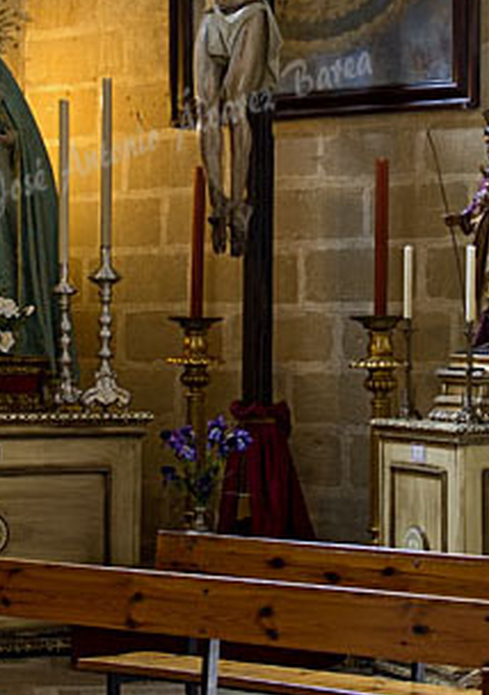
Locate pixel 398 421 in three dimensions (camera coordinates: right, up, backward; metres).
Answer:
(0.50, -0.24, -6.88)

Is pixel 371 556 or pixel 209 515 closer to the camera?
pixel 371 556

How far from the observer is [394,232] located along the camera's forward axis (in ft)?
25.7

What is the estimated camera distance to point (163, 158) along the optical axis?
8.55 metres

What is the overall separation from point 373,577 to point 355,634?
24.3 inches

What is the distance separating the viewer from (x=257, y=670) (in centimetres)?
515

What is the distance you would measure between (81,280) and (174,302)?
42cm

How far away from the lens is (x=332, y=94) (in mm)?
7953

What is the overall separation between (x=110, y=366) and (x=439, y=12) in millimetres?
1869

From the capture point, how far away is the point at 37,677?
275 inches

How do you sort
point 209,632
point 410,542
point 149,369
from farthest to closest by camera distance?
point 149,369
point 410,542
point 209,632

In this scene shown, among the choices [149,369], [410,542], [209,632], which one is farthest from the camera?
[149,369]

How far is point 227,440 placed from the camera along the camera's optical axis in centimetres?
720

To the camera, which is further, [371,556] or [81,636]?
[81,636]

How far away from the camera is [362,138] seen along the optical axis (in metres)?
7.92

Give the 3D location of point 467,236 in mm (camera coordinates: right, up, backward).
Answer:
(770, 383, -7312)

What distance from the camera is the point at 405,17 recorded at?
775 cm

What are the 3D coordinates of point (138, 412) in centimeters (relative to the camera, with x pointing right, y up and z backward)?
(-39, -24, -778)

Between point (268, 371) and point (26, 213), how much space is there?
47.3 inches

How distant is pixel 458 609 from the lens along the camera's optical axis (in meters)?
4.02

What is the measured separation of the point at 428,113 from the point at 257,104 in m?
0.72

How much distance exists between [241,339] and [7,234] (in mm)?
999

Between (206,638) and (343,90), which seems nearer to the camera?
(206,638)
